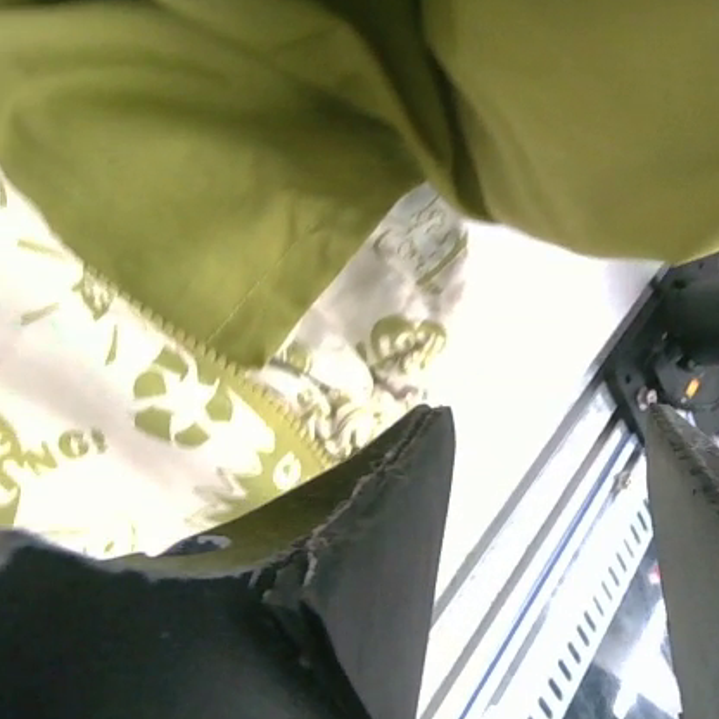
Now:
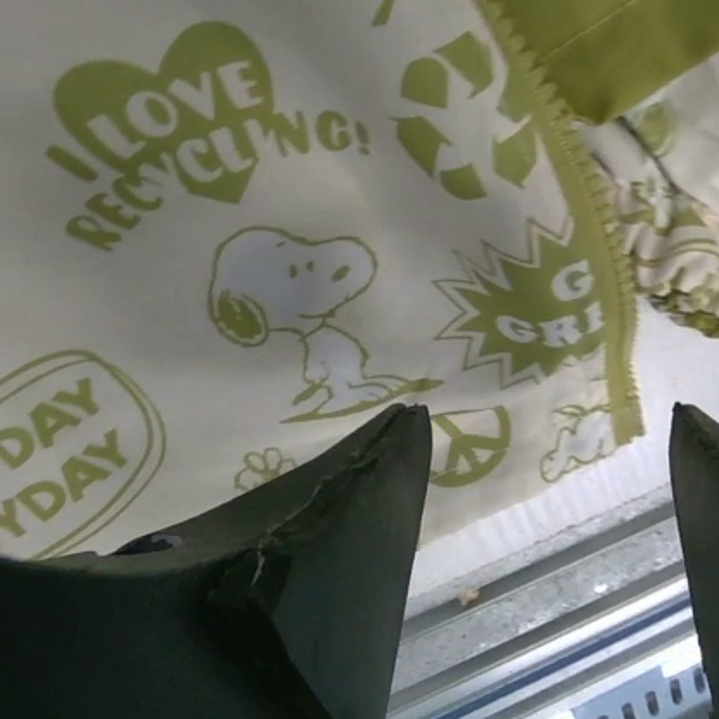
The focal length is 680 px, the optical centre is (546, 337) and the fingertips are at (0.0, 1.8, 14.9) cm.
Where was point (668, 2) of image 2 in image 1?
[272, 285]
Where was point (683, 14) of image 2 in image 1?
[285, 289]
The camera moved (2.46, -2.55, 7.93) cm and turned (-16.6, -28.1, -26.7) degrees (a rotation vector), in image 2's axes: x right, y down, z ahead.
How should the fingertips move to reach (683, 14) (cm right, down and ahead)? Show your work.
In image 1: (285, 289)
Lens distortion: small
With the camera's turn undone = (285, 289) rotated by (16.6, 28.1, 26.7) degrees = (713, 52)
Shift in y = 52 - 14 = 38 px
Pixels from centre = 52 - 337 = -285 px
Depth = (focal length × move down - pixels from centre × move ahead) / shift = (680 × (-2.55) - (-285) × 7.93) / 38 = (-1734 - (-2260.05)) / 38 = 526.05 / 38 = 13.8 cm
Right of the camera = (x - centre x) × depth / focal length = (683 - 546) × 13.8 / 680 = 2.8 cm
Down from the camera = (y - centre y) × depth / focal length = (14 - 337) × 13.8 / 680 = -6.6 cm
Offset = (right, down, depth) - fingertips = (2.8, -6.6, 13.8) - (0.0, 1.8, 14.9) = (2.8, -8.4, -1.1) cm
Between the fingers? no
